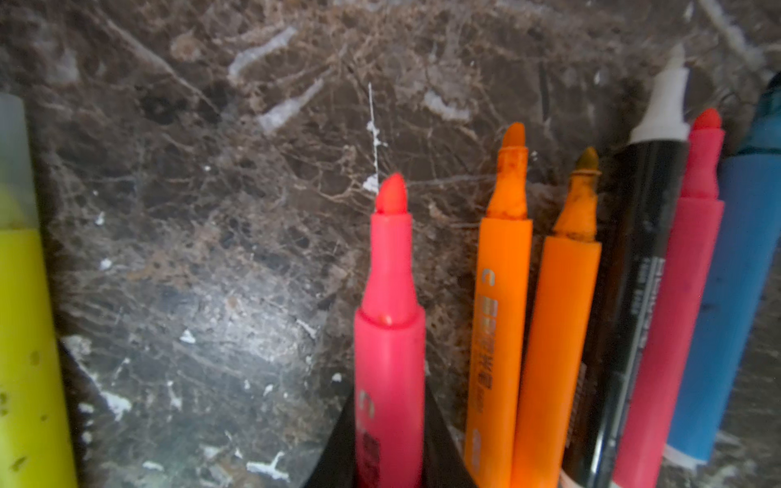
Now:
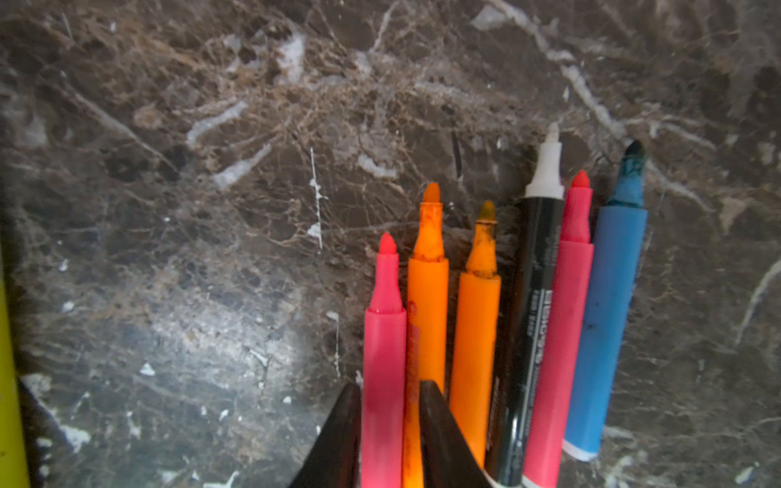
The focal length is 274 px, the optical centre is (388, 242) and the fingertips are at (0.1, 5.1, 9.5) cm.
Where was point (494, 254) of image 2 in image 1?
[594, 213]
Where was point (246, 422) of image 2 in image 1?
[292, 399]
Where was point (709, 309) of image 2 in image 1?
out of view
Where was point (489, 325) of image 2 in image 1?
[584, 299]
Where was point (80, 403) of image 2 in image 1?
[120, 369]
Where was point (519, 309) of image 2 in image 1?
[619, 282]
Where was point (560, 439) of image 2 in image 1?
[661, 442]
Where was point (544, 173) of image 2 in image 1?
[662, 109]
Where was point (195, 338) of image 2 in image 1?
[238, 304]
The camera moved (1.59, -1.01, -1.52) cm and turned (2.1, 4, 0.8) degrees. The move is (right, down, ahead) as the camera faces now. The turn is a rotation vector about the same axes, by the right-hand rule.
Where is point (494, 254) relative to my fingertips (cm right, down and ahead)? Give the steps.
In image 1: (594, 213)
Lens distortion: small
With the camera's turn undone = (594, 213) rotated by (-2.1, -4, -0.8) degrees = (565, 222)
Disparity in x = 565 - 494 = 71 px
Pixels from centre = 565 - 388 = 177 px
Depth = (focal length * move right - pixels from centre * move ahead) / disparity = (274 * 1.59 - 177 * (-1.52)) / 71 = (435.66 - (-269.04)) / 71 = 704.7 / 71 = 9.9 cm
Right of the camera = (x - centre x) * depth / focal length = (494 - 388) * 9.9 / 274 = 3.8 cm
Down from the camera = (y - centre y) * depth / focal length = (254 - 242) * 9.9 / 274 = 0.4 cm
Offset = (right, down, depth) - fingertips = (3.8, 0.4, 9.9) - (0.1, 5.1, 9.5) = (3.7, -4.7, 0.4) cm
Between the fingers? no
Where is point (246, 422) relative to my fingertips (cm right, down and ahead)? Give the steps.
In image 1: (292, 399)
Lens distortion: small
With the camera's turn undone = (292, 399) rotated by (-2.1, -4, -0.8) degrees = (270, 419)
Disparity in x = 270 - 246 = 24 px
Pixels from centre = 270 - 388 = -118 px
Depth = (focal length * move right - pixels from centre * move ahead) / disparity = (274 * 1.59 - (-118) * (-1.52)) / 24 = (435.66 - 179.36) / 24 = 256.3 / 24 = 10.7 cm
Right of the camera ~ -5.6 cm
Down from the camera ~ 6.6 cm
Offset = (right, down, depth) - fingertips = (-5.6, 6.6, 10.7) - (0.1, 5.1, 9.5) = (-5.7, 1.5, 1.2) cm
Between the fingers? no
